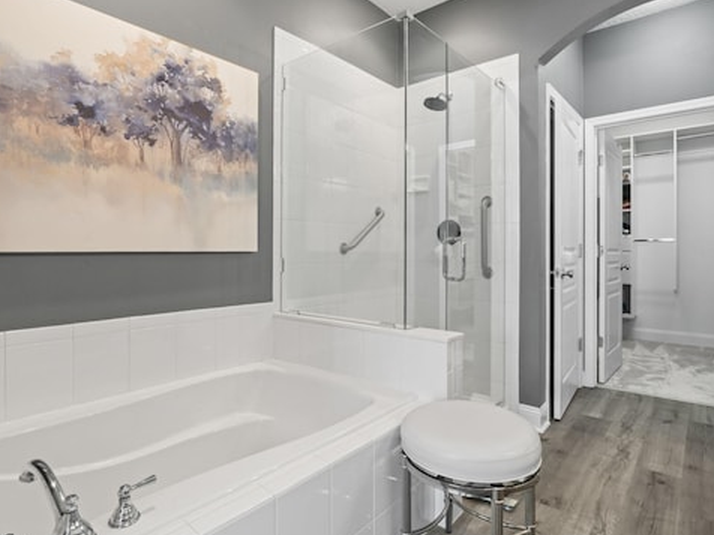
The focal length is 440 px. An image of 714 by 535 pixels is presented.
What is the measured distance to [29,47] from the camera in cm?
145

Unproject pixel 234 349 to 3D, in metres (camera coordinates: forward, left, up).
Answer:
(2.17, 0.61, -0.40)

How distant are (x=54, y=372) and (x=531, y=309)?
7.88ft

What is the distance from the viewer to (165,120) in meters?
1.83

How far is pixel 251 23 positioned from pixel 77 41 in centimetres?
90

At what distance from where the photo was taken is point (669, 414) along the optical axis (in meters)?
3.00

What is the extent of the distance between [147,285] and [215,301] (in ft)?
1.14

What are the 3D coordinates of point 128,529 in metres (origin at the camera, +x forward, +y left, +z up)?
(0.92, 0.48, -0.54)

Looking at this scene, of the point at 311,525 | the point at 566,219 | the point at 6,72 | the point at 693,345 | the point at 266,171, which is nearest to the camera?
the point at 311,525

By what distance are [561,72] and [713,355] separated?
134 inches

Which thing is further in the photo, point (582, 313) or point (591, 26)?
point (582, 313)

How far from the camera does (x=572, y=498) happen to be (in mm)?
1988

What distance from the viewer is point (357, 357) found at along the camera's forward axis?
198 cm

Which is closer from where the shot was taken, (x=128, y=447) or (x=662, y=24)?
(x=128, y=447)

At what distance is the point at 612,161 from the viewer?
3.99 metres

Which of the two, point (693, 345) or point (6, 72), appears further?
point (693, 345)

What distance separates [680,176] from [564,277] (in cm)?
309

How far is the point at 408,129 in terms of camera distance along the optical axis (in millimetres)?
2220

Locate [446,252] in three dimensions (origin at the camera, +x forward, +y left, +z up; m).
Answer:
(2.39, -0.48, 0.09)

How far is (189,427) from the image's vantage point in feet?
6.21

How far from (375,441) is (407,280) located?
89cm

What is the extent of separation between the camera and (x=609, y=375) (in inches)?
151

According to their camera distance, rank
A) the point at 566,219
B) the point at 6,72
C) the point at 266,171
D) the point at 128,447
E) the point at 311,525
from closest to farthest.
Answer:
the point at 311,525
the point at 6,72
the point at 128,447
the point at 266,171
the point at 566,219
